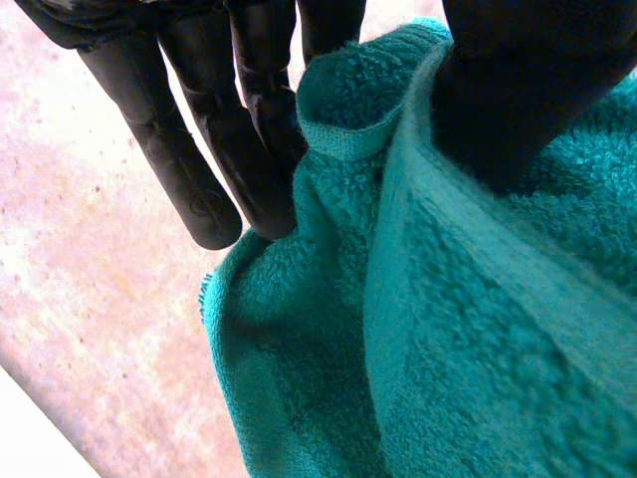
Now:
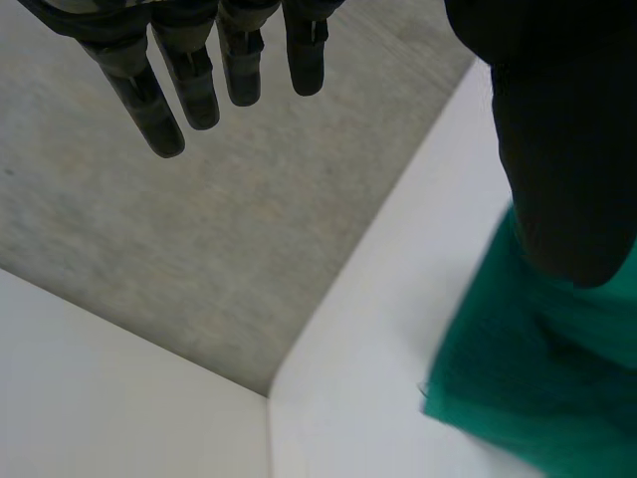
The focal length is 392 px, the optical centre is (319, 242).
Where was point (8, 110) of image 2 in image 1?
[144, 330]
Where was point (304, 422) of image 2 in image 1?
out of view
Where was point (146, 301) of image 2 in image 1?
out of view
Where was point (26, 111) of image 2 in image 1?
[156, 333]
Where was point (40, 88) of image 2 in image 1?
[173, 318]
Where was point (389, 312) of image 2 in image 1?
out of view
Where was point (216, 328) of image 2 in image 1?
out of view
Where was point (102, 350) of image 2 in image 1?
out of view
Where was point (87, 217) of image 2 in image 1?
[168, 427]
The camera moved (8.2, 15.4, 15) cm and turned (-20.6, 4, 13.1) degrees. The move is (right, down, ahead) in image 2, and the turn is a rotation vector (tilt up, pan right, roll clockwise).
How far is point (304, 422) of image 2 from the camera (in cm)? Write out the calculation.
In image 1: out of view, so can't triangulate
Depth by eye ≈ 44.7 cm
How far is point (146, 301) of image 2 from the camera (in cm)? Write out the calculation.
In image 1: out of view, so can't triangulate
Depth by eye ≈ 58.2 cm
